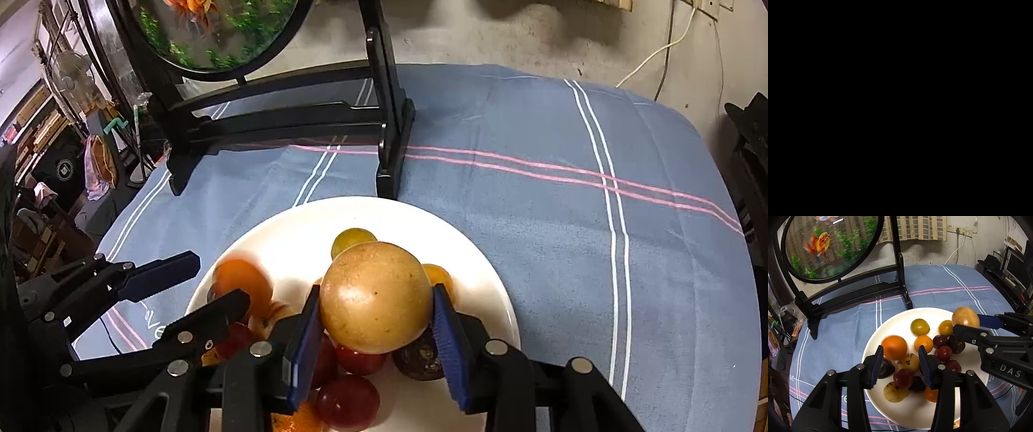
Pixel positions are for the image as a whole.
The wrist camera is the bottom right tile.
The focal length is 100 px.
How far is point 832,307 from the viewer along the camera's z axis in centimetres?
28.6

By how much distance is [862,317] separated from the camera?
28.0 cm

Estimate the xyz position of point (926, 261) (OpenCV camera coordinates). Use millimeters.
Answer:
(246, -579, 835)

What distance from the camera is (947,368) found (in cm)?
7.4

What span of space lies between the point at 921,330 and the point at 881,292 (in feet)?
0.567

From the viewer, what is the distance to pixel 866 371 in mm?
74

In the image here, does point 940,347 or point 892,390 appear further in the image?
point 940,347

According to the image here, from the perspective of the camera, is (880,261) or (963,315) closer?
(963,315)

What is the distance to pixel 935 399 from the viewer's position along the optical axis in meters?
0.116

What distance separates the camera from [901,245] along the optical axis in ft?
2.278

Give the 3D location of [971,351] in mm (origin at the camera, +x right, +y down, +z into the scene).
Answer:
(157, 67, 175)

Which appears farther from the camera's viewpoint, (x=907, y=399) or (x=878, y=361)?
(x=907, y=399)

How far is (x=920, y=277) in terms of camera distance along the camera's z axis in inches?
14.15

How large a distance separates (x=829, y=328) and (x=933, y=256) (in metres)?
0.992

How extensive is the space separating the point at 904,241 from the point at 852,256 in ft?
2.333

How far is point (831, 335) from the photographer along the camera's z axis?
0.251 m

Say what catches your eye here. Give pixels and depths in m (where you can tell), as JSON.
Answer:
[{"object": "blue striped tablecloth", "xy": [942, 286], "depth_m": 0.315}, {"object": "round fish tank", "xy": [826, 246]}, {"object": "round orange", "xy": [894, 347]}, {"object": "white plate", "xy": [883, 329], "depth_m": 0.220}, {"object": "black stand", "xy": [905, 295], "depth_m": 0.279}]

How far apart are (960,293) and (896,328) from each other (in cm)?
23.9
